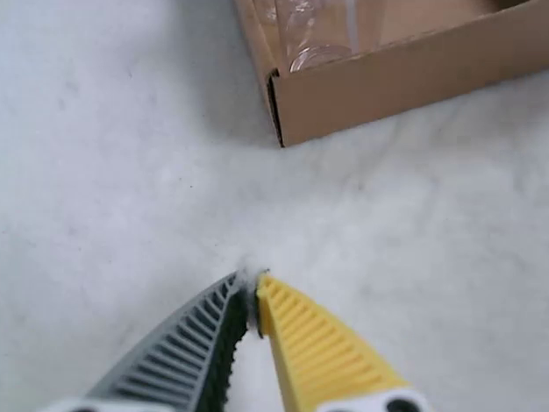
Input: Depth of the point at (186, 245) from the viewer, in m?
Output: 0.174
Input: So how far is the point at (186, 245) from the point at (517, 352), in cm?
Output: 13.6
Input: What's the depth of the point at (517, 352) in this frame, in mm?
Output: 146
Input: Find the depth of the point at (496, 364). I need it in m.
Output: 0.145
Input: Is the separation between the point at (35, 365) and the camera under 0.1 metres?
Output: no
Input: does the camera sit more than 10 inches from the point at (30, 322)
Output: no
